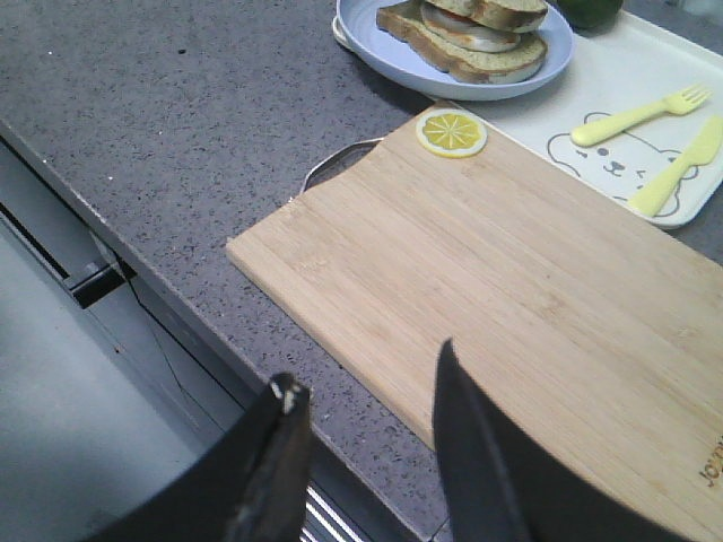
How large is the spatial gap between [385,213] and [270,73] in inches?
8.22

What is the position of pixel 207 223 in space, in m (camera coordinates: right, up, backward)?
(-0.111, 0.026, -0.409)

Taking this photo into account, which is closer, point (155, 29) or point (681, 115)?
point (681, 115)

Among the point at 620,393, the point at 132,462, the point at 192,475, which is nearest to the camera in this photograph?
the point at 192,475

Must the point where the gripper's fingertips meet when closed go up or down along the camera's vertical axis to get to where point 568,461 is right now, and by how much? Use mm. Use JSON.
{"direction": "down", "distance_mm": 78}

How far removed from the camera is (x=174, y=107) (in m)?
0.483

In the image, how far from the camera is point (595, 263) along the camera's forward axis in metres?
0.386

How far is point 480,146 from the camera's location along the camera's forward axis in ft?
1.468

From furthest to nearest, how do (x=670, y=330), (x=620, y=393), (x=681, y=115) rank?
(x=681, y=115) → (x=670, y=330) → (x=620, y=393)

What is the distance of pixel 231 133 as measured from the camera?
0.468 m

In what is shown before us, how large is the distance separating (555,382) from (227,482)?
293 mm

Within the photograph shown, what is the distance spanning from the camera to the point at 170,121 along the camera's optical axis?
473 millimetres

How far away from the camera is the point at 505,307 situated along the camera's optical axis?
1.182 feet

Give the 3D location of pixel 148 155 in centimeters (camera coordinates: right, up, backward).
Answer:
(-16.8, 8.2, -44.8)

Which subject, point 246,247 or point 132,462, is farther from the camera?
point 132,462

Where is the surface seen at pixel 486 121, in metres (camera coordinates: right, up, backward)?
(0.113, 0.121, -0.493)

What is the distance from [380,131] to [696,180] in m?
0.264

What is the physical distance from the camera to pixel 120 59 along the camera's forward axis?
519 millimetres

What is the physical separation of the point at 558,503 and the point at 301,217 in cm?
34.1

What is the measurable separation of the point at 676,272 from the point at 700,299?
2.4 centimetres

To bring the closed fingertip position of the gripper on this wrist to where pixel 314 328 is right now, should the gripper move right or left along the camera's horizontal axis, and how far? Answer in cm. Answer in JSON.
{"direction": "left", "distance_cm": 3.0}

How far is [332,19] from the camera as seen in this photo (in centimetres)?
58.1

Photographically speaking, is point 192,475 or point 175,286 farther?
point 175,286

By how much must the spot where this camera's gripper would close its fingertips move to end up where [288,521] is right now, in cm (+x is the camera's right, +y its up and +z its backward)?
(-1.4, -1.2, 2.4)

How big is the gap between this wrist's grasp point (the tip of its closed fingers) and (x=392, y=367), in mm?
218

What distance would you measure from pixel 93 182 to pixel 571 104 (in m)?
0.416

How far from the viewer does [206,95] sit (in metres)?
0.496
